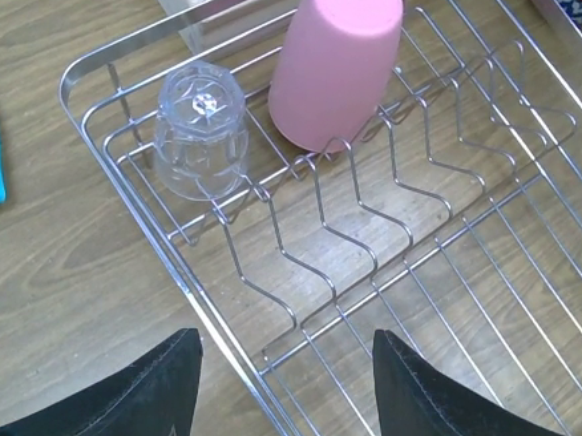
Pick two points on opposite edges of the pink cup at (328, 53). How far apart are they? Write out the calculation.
Actual span ≈ 6.6 cm
Edge pixels: (286, 38), (390, 76)
Span in pixels = √((390 − 286)² + (76 − 38)²) = 111 px
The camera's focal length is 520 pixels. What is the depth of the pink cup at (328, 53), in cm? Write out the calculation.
Depth = focal length × actual span ÷ span in pixels = 520 × 6.6 ÷ 111 = 30.9 cm
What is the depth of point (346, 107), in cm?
32.3
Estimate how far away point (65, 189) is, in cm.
36.2
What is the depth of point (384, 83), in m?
0.320
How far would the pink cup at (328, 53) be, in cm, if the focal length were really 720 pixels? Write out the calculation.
Depth = focal length × actual span ÷ span in pixels = 720 × 6.6 ÷ 111 = 42.8 cm
